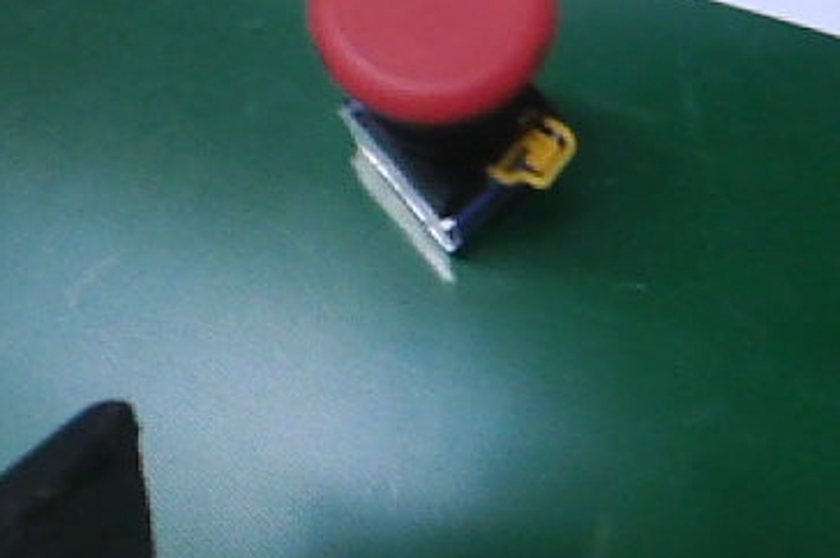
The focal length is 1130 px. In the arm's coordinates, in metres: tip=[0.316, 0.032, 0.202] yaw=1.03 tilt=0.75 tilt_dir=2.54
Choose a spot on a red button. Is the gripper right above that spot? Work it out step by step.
Red button: pixel (432, 14)
Spot straight below the gripper: (499, 554)
Gap right in the picture ≈ -0.011 m
Gap up in the picture ≈ 0.067 m
Picture right, in the arm's axes = (cos(yaw), sin(yaw)) = (cos(1.03), sin(1.03)) = (0.515, 0.857)
Picture up, in the arm's axes = (-sin(yaw), cos(yaw)) = (-0.857, 0.515)
Move = gap right · picture right + gap up · picture up = -0.011 · (0.515, 0.857) + 0.067 · (-0.857, 0.515) = (-0.063, 0.025) m
Goal = tip + move = (0.316, 0.032) + (-0.063, 0.025) = (0.253, 0.057) m
Length of the move = √((-0.063)² + 0.025²) = 0.068 m
Lined up (within 0.02 m)? 0.068 ≥ 0.02, so no
